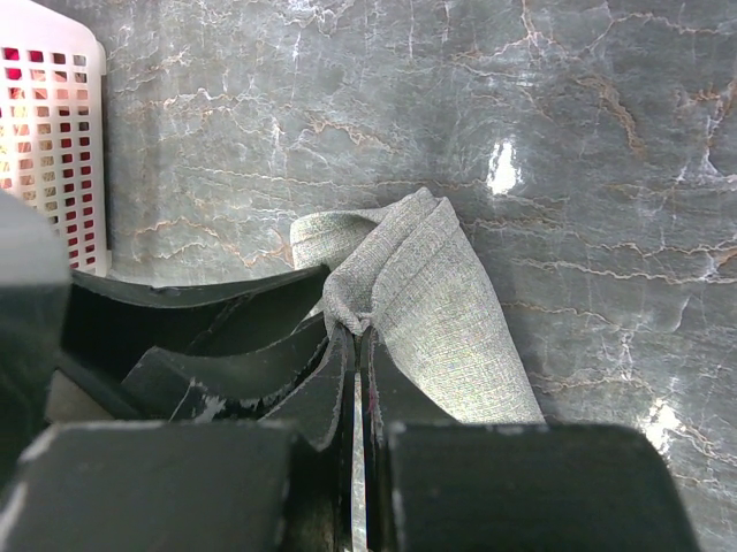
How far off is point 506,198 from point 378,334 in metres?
0.08

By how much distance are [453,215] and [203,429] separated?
145 mm

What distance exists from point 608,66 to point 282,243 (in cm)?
17.1

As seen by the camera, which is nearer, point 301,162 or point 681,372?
point 681,372

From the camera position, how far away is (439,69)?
0.17 meters

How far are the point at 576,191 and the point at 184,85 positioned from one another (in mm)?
228

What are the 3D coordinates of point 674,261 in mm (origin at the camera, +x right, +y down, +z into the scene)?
(100, -5, 145)

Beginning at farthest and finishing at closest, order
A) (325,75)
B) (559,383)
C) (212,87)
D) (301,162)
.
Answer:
(212,87), (301,162), (325,75), (559,383)

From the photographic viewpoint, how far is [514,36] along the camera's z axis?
156mm

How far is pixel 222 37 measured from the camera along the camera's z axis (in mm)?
239

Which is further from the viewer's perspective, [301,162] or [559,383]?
[301,162]

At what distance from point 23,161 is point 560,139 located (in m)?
0.30

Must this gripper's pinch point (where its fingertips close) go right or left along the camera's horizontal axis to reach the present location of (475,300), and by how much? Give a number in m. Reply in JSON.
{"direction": "right", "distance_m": 0.042}

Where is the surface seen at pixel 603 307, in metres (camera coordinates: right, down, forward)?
(0.085, 0.011, 0.161)

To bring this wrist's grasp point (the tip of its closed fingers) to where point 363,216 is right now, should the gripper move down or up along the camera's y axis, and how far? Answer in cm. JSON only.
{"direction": "up", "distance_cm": 4.5}

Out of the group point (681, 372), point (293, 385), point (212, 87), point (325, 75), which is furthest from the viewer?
point (212, 87)

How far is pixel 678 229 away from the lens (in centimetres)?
14.2

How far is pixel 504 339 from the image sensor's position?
0.561 feet

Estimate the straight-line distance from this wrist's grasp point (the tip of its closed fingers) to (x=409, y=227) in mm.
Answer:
45

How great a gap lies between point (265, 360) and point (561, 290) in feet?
0.36

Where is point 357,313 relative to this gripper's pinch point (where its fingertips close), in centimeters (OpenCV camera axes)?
(-0.1, -0.9, 0.3)

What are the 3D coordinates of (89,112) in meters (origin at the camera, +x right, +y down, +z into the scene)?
(-0.190, -0.113, 0.306)

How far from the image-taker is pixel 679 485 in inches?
6.31

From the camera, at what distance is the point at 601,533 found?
0.03 metres

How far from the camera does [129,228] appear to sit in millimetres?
347

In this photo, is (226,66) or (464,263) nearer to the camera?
(464,263)

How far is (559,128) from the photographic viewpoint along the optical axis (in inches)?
6.11
